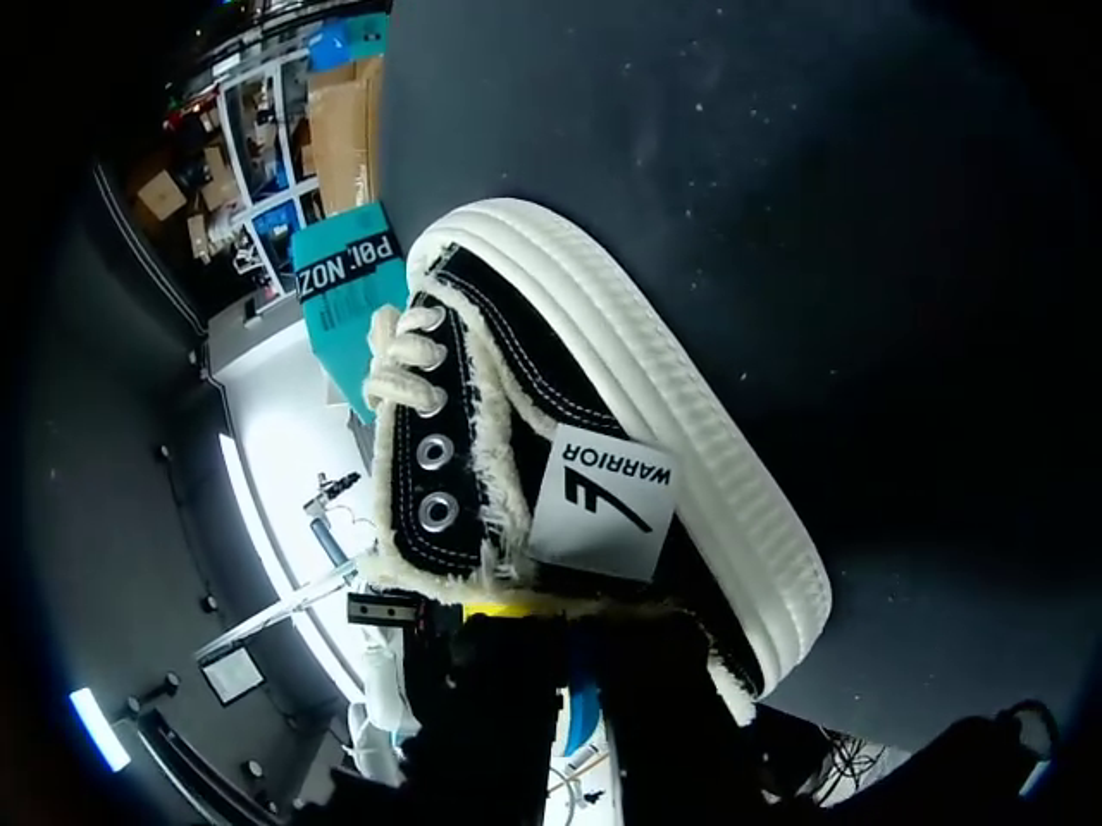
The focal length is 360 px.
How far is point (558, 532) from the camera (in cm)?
9.2
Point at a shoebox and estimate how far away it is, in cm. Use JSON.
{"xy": [350, 267], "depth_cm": 36.4}
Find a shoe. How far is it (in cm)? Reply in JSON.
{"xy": [526, 334], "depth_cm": 11.3}
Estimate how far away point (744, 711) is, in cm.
8.4
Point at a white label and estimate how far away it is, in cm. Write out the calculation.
Location: (606, 491)
Edges: (541, 490), (670, 522)
Span in pixels = sqrt((670 - 541)**2 + (522 - 490)**2) = 133 px
True span ~ 3.5 cm
Distance = focal length * true span / span in pixels = 360 * 3.5 / 133 = 9.5 cm
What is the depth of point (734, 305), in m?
0.088
